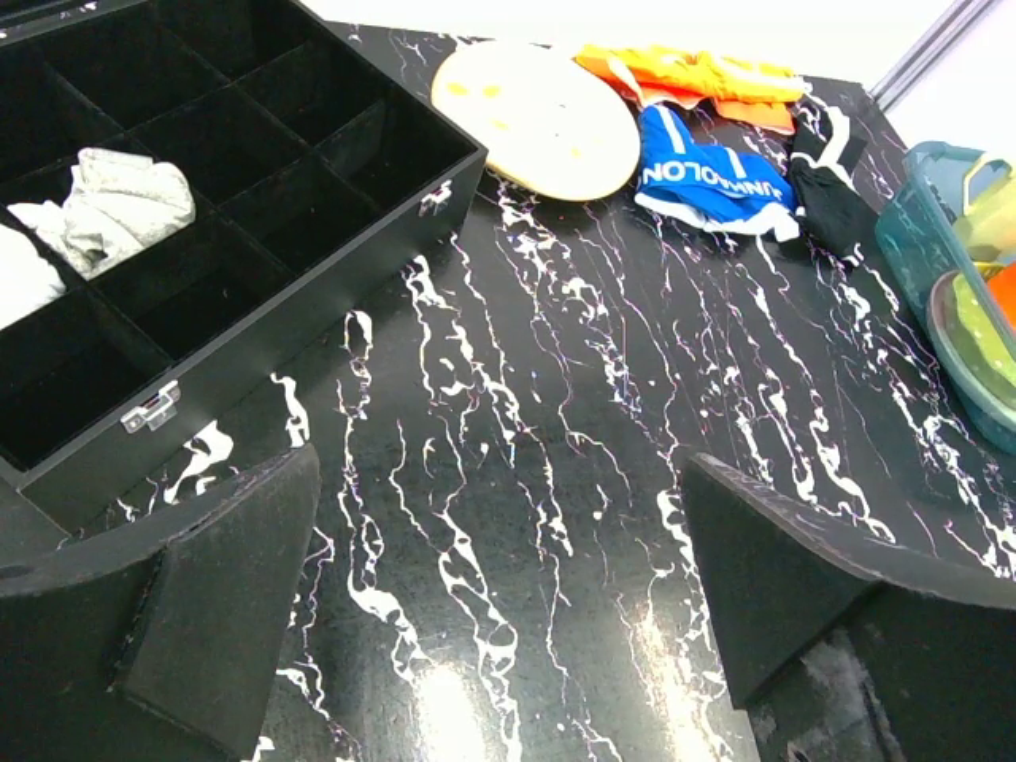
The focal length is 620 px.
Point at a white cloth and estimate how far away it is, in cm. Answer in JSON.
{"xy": [129, 202], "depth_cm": 35.8}
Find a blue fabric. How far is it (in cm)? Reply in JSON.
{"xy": [710, 178], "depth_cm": 58.0}
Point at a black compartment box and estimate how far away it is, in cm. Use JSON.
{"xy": [326, 175], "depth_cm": 42.1}
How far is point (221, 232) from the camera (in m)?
0.382
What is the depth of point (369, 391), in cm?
41.7
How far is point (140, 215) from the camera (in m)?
0.360
